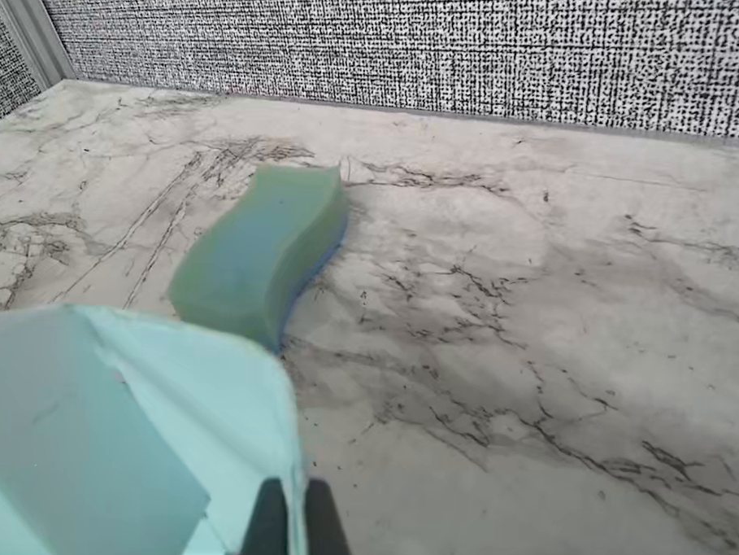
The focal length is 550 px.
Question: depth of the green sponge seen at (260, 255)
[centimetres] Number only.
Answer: 27.8

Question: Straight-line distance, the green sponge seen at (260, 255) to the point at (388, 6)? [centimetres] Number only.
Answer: 23.8

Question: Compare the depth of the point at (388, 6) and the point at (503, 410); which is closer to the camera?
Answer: point at (503, 410)

